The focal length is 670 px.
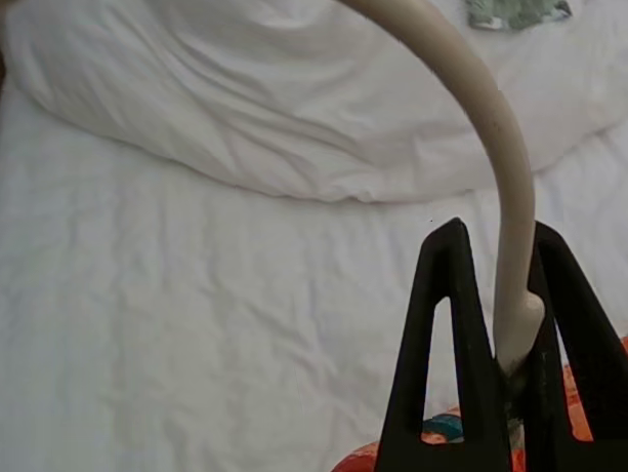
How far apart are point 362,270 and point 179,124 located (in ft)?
1.146

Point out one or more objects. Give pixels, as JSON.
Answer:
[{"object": "hanger", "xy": [517, 283]}]

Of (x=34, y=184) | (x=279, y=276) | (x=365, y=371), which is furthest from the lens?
(x=34, y=184)

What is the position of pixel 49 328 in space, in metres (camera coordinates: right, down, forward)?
(-0.332, 0.121, 0.918)

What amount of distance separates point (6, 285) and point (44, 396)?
19.8 cm

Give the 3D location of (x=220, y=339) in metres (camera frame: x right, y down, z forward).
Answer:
(-0.114, 0.132, 0.875)

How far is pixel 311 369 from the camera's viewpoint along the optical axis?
825 millimetres

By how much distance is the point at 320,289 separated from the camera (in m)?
0.904

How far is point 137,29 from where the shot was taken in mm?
1022

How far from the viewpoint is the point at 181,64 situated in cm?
99.8

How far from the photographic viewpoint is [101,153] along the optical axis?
44.84 inches

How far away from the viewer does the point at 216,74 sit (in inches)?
38.21

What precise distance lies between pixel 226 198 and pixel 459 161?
352 mm

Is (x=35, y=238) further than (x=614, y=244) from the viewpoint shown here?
Yes

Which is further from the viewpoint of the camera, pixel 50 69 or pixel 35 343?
pixel 50 69

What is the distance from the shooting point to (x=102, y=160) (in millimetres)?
1127

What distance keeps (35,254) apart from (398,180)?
0.517 m

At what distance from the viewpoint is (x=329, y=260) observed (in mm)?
938
